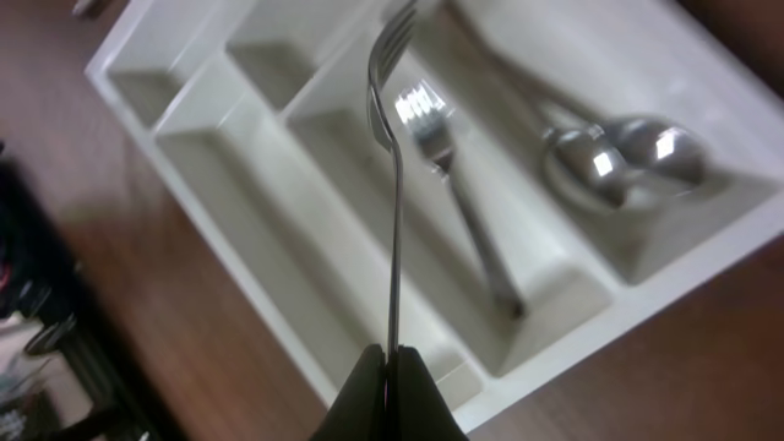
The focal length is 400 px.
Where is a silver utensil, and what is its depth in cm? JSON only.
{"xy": [420, 105], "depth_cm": 29.8}
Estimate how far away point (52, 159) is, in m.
0.463
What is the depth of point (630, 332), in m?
0.273
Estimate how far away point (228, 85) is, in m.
0.341
